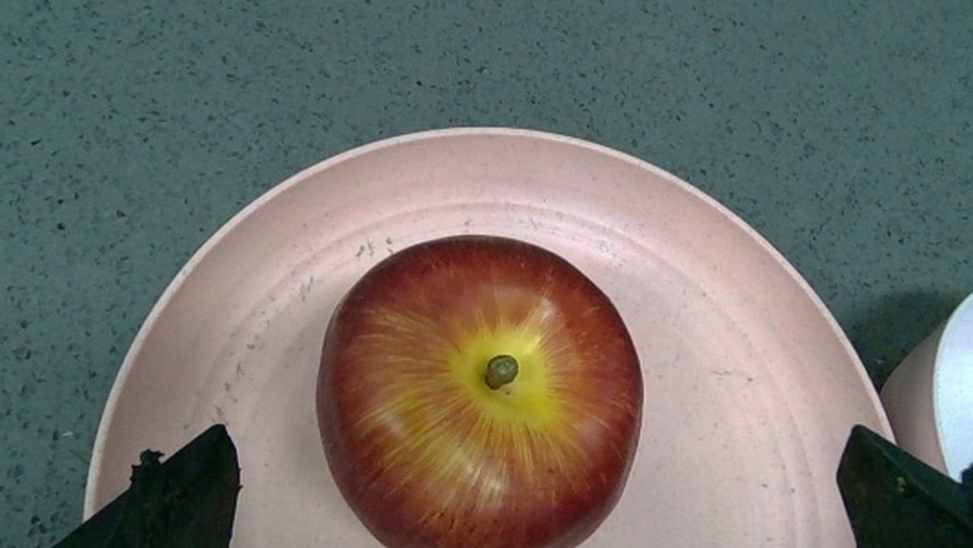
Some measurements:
[INFO] L/R offset to the apple located at 479,381: left: 0.3 inches
